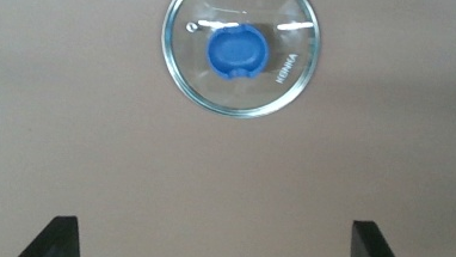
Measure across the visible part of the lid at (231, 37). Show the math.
Physical size ~ 17.4 cm
Opposite edges: (165, 22), (316, 58)
Apparent size = sqrt((316 - 165)**2 + (58 - 22)**2) = 155 px
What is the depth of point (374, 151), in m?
0.541
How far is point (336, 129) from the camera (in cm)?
53.8
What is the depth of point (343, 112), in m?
0.532
